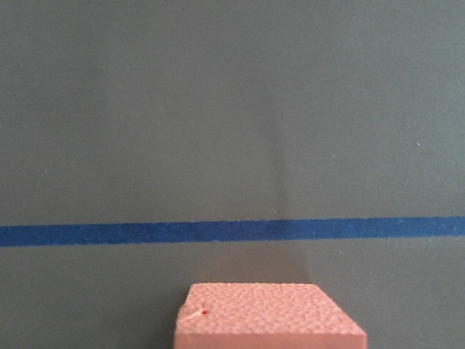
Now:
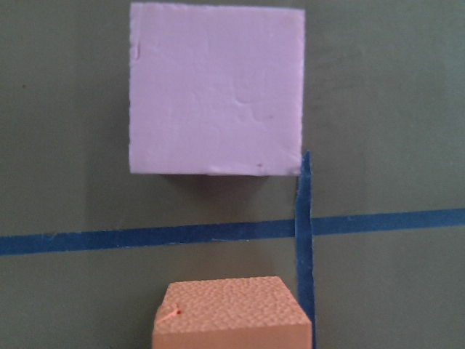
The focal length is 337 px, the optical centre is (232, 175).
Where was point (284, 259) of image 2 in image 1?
out of view
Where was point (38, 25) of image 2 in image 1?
out of view
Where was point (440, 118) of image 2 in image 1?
[48, 116]
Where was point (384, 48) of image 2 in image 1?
out of view
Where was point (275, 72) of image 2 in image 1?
out of view
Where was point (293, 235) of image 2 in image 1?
out of view
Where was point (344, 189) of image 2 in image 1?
out of view
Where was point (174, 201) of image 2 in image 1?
out of view
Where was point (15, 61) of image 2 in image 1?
out of view
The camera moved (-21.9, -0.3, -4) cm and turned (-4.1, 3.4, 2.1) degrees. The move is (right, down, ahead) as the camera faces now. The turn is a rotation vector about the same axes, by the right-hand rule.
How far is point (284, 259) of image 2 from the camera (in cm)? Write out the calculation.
In image 1: out of view, so can't triangulate
Depth ~ 18.7 cm
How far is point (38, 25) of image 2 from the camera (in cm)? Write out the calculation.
In image 1: out of view, so can't triangulate
Depth ~ 17.6 cm
